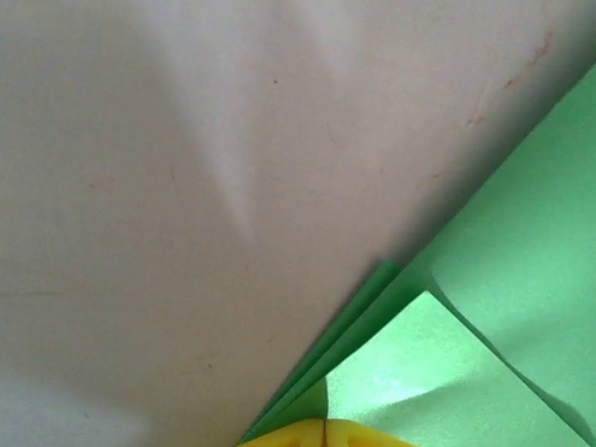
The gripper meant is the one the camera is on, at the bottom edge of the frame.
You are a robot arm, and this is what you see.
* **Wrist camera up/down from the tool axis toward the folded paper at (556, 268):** Up.
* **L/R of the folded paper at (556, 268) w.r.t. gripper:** Right.
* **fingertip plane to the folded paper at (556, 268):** 2.3 centimeters.
